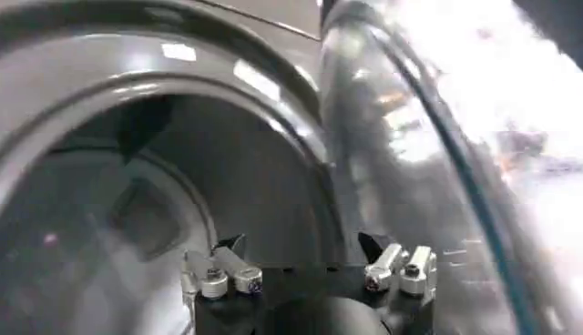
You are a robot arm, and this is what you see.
Depth to point (320, 25), please. -> About 57.4 cm
Which one is closer up, point (296, 46) or point (72, 67)? -> Point (72, 67)
which one is more distant point (40, 14) or point (316, 53) -> Point (316, 53)
I need the actual distance from point (40, 14) to point (37, 65), not the on-screen one. -> About 4.3 cm
I want to know how far point (37, 65) is from the camera. -> About 24.9 cm
How far is point (301, 33) from where the picture was taken? -> About 51.7 cm
